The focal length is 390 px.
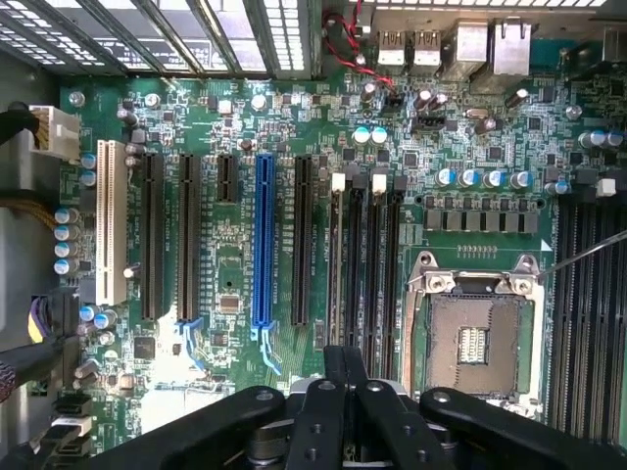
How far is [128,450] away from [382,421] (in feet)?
0.18

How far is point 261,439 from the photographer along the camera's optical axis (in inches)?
3.70

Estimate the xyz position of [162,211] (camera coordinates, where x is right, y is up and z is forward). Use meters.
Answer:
(-0.082, 0.016, 0.210)

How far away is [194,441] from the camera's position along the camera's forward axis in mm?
80

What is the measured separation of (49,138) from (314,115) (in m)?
0.13

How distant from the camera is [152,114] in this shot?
21.1cm

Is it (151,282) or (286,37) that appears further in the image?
(151,282)

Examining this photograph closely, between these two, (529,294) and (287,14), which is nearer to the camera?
(287,14)

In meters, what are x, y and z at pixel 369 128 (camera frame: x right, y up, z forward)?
(0.031, 0.060, 0.209)

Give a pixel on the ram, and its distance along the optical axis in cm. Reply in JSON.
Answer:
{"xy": [371, 284], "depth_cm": 21.0}

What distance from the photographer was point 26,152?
0.643 ft

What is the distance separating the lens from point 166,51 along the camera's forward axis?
182mm

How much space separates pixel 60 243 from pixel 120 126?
0.232 ft

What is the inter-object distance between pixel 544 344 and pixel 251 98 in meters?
0.21

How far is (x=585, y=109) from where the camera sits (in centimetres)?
20.7

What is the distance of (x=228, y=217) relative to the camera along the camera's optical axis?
0.697ft

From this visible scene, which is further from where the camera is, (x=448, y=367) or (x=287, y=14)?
(x=448, y=367)

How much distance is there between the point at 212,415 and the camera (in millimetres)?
90
